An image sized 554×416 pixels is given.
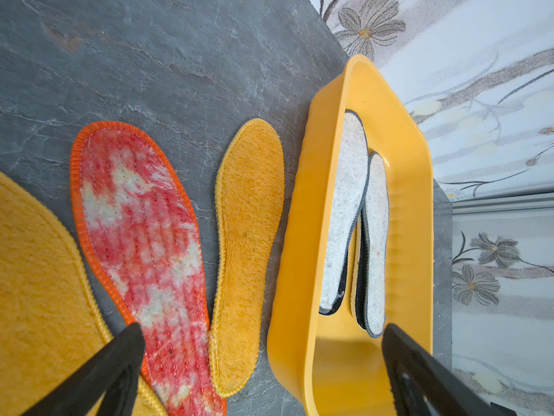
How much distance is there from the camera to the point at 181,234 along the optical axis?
6.90 inches

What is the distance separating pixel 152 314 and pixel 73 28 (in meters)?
0.188

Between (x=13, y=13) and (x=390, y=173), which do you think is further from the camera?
(x=390, y=173)

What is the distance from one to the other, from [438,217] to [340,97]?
0.530 metres

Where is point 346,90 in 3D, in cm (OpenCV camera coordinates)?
(6.8, -10.8, 23.2)

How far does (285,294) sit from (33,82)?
0.742ft

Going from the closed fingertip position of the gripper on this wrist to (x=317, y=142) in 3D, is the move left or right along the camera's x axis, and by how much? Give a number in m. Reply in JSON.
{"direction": "right", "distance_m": 0.046}

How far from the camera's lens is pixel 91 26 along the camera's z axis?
0.154 m

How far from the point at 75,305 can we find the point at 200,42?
21.7cm

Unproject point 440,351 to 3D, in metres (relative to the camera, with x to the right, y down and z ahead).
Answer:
(0.357, 0.294, 0.531)

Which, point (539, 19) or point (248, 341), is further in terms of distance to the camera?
point (539, 19)

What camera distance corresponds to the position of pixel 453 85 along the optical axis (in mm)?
437

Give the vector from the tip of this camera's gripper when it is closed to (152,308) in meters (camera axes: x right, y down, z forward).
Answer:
(-0.082, 0.016, 0.062)

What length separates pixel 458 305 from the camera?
653 mm

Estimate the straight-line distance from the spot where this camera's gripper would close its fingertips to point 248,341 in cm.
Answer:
12.9

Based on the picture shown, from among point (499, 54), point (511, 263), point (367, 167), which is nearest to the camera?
point (367, 167)

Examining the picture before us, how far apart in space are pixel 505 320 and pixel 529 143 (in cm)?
38.6

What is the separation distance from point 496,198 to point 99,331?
0.910m

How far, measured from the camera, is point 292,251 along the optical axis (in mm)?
223

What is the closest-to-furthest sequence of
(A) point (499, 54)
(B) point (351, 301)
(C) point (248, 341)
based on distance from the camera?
(C) point (248, 341)
(B) point (351, 301)
(A) point (499, 54)

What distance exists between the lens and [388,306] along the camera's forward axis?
35.3cm

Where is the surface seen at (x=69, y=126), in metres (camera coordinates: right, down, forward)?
(-0.133, -0.049, 0.142)

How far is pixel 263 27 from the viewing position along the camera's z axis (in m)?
0.263

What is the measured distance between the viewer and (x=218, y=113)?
21.5 cm

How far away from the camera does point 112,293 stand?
145 millimetres

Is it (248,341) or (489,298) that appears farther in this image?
(489,298)

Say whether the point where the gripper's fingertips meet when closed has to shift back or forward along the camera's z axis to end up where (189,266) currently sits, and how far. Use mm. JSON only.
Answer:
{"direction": "forward", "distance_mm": 81}
